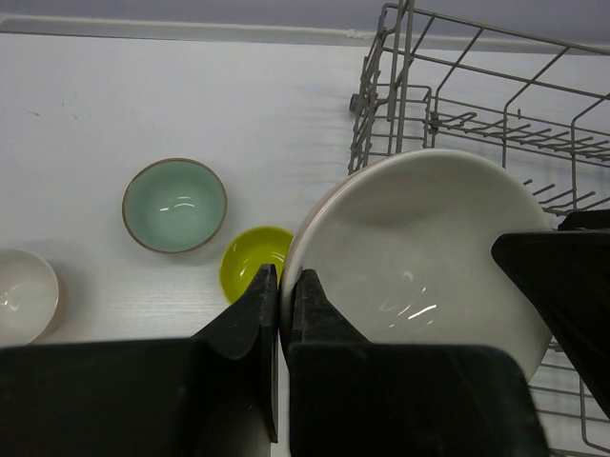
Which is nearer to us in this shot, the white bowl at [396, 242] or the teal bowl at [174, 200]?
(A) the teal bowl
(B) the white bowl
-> (B)
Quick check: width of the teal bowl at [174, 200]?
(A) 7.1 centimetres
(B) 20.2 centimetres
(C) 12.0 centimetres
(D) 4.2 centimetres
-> (C)
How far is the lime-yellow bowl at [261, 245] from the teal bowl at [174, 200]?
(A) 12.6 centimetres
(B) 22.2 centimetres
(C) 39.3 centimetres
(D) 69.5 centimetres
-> (A)
